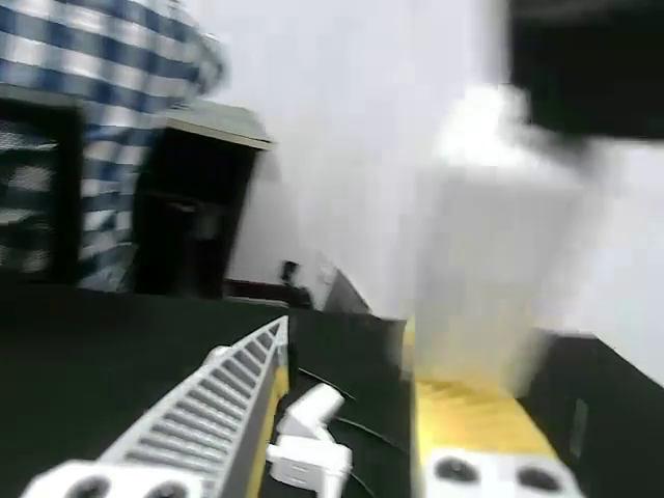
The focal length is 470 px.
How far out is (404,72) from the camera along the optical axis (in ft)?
4.462

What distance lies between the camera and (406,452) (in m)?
0.395

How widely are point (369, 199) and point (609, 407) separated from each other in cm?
93.6

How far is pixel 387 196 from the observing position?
139.7 cm

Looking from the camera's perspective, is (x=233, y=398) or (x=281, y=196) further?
(x=281, y=196)

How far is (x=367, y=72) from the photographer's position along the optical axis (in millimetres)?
1396

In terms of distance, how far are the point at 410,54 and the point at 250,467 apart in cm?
141.2

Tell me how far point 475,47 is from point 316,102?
47.5 cm

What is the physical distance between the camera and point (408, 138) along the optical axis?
1361mm

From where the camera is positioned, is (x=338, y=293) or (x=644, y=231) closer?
(x=644, y=231)

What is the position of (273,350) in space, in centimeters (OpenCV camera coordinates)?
(-1.1, 2.4, 10.8)

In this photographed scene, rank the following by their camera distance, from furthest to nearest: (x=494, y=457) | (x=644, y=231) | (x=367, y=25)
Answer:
1. (x=367, y=25)
2. (x=644, y=231)
3. (x=494, y=457)

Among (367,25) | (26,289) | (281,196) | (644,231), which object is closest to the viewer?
(26,289)

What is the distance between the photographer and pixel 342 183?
58.48 inches

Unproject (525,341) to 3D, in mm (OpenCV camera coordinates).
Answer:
(45, 22, 105)

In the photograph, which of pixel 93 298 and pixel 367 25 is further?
pixel 367 25

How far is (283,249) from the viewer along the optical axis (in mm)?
1613

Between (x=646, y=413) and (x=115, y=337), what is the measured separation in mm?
640

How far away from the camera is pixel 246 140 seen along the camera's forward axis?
46.36 inches

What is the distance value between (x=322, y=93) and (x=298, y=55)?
13.1 cm

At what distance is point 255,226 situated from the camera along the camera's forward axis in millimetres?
1613

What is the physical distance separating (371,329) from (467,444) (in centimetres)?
50.0

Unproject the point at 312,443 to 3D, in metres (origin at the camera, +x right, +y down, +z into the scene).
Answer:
(-0.006, 0.146, 0.347)
